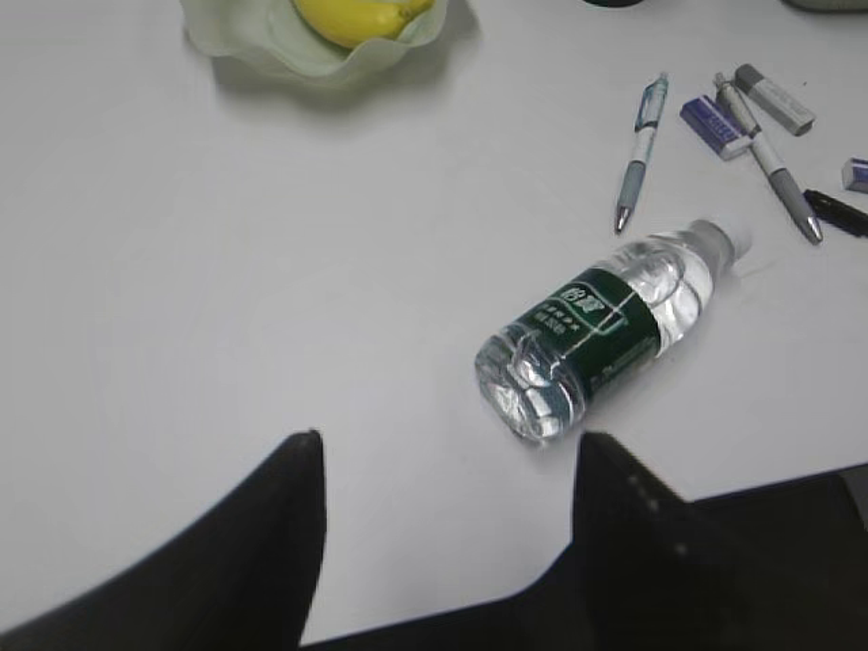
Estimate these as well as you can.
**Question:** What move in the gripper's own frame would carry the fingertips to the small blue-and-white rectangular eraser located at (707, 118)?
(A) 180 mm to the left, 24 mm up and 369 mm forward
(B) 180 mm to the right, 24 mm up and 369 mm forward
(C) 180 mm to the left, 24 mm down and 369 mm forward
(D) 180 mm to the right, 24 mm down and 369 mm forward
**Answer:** (B) 180 mm to the right, 24 mm up and 369 mm forward

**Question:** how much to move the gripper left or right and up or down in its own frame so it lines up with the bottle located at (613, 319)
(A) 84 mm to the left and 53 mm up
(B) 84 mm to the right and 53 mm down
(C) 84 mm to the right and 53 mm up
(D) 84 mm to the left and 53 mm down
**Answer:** (B) 84 mm to the right and 53 mm down

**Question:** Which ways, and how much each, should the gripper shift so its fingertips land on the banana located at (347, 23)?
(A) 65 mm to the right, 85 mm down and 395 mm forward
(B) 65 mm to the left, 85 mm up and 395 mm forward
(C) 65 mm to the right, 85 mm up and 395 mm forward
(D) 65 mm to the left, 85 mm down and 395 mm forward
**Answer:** (B) 65 mm to the left, 85 mm up and 395 mm forward

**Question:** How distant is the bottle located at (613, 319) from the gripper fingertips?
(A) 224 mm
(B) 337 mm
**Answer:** (A) 224 mm

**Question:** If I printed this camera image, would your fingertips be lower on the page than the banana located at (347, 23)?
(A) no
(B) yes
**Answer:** (B) yes

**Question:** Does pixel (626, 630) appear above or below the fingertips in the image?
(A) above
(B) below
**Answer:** (B) below

